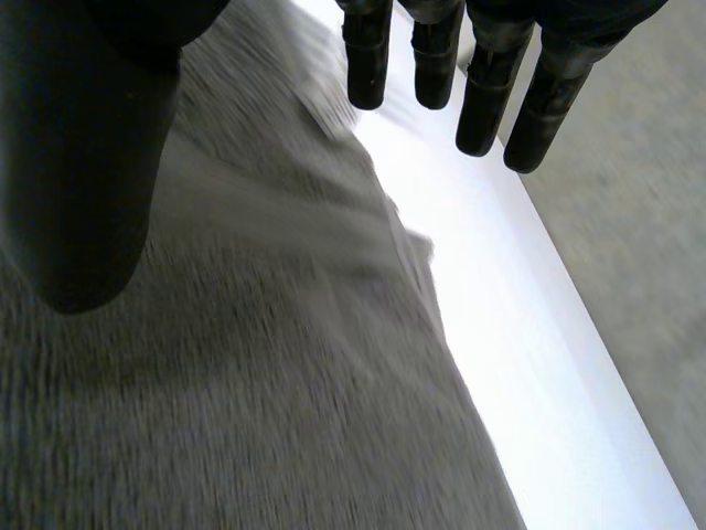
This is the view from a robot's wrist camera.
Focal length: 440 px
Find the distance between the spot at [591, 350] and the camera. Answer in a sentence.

The range from the camera to the spot at [591, 350] is 53.3 cm.

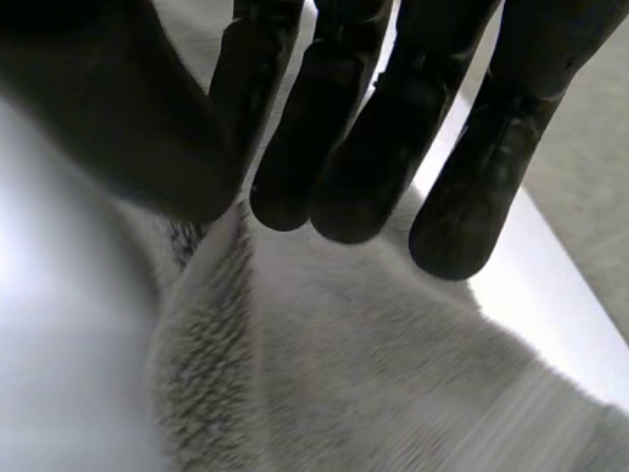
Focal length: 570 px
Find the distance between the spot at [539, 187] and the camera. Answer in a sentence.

The range from the camera to the spot at [539, 187] is 70.1 cm.

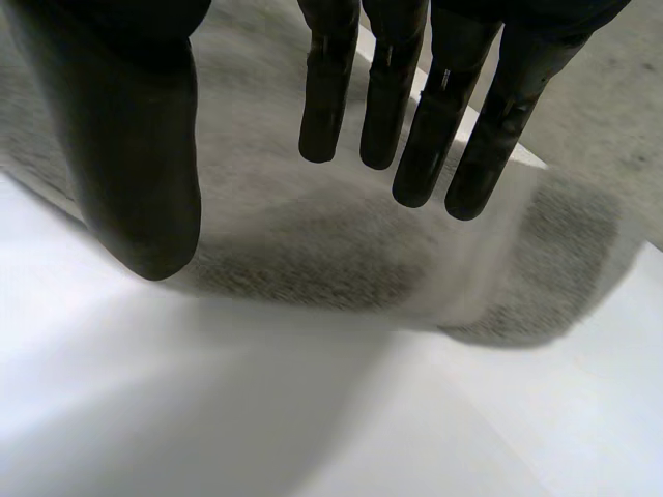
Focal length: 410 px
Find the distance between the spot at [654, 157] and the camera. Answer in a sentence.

The range from the camera to the spot at [654, 157] is 54.6 cm.

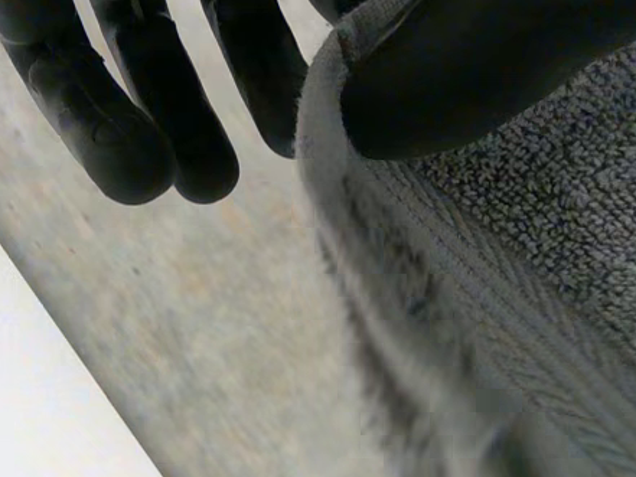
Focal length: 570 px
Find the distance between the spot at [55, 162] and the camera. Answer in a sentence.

The range from the camera to the spot at [55, 162] is 72.9 cm.

